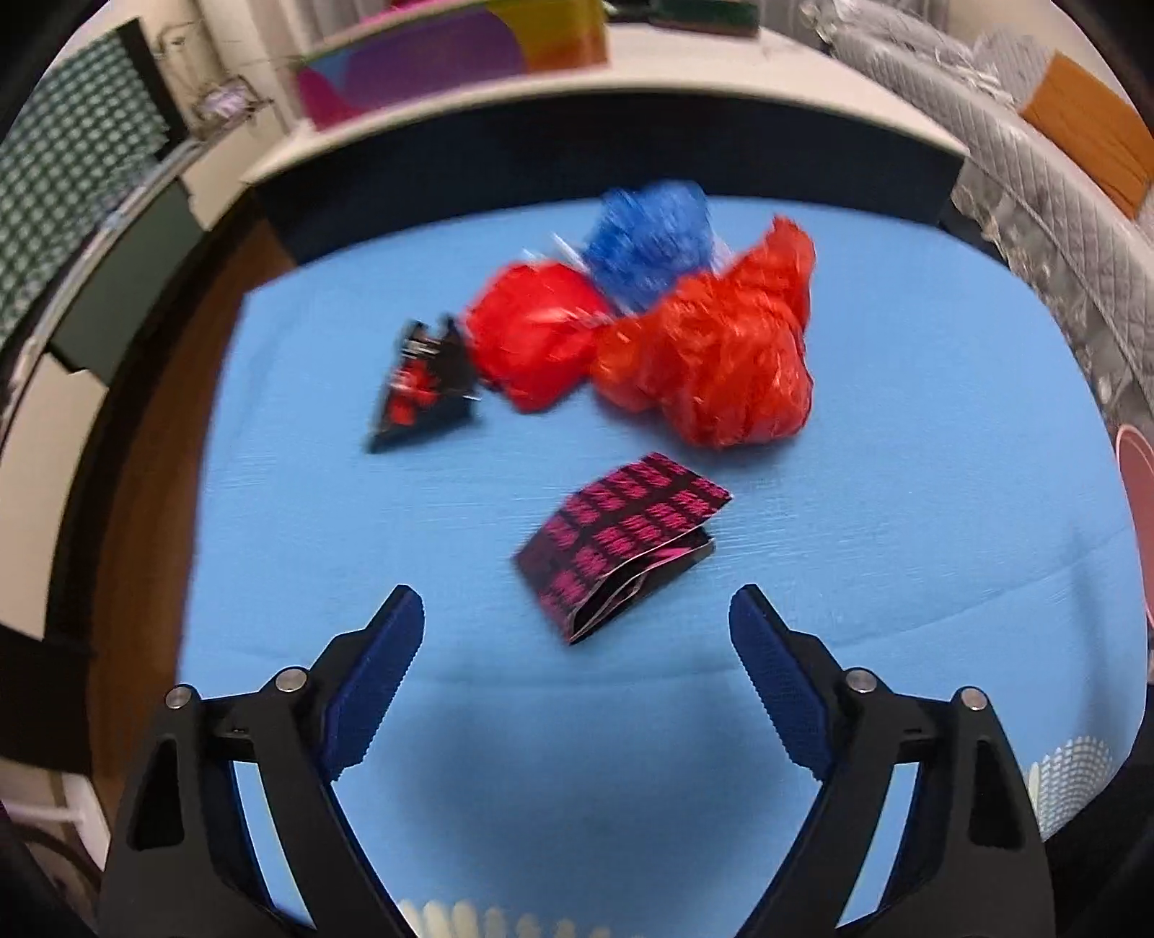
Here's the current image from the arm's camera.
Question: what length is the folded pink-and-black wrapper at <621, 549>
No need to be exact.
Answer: The longest visible dimension of the folded pink-and-black wrapper at <621, 549> is 77 mm.

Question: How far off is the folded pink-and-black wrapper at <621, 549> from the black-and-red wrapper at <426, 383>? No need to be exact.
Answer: The 3D distance between the black-and-red wrapper at <426, 383> and the folded pink-and-black wrapper at <621, 549> comes to 124 mm.

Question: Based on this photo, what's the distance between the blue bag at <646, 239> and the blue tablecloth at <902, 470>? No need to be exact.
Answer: The real-world distance between the blue bag and the blue tablecloth is approximately 168 mm.

